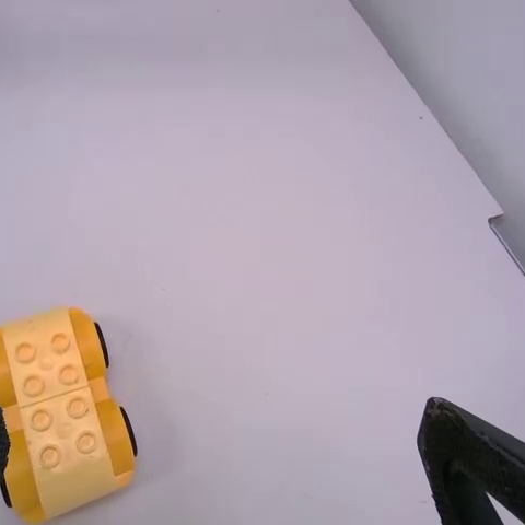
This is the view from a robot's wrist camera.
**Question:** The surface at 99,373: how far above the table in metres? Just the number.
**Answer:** 0.024

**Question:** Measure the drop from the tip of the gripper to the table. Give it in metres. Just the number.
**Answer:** 0.153

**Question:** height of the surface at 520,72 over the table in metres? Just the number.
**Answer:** 0.070

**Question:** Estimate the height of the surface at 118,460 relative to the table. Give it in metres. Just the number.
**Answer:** 0.032

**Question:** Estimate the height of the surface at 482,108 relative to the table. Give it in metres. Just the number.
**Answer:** 0.029

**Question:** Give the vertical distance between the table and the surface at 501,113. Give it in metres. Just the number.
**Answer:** 0.038

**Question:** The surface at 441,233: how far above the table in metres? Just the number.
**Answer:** 0.000

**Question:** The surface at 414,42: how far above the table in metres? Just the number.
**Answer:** 0.017

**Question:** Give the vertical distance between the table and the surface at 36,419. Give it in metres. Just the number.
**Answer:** 0.039

